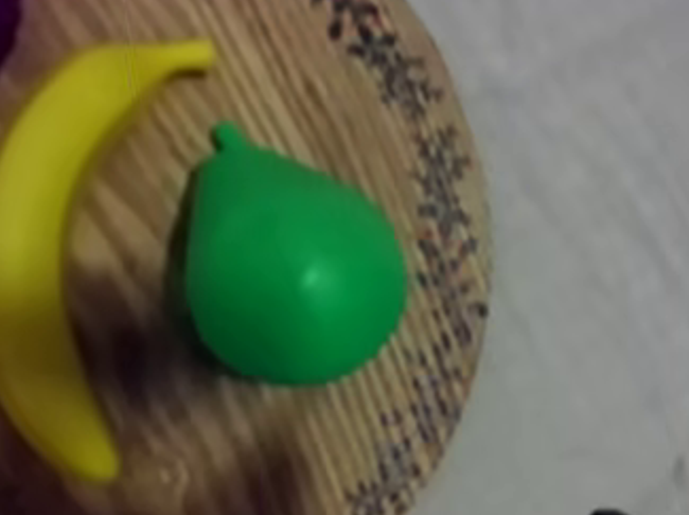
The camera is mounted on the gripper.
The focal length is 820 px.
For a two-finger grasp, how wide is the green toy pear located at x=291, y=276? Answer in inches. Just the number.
3.0
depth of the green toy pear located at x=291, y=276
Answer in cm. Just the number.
23.8
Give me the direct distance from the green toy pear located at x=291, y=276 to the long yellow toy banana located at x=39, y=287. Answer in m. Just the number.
0.078
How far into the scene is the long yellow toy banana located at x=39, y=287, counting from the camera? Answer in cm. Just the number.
24.4
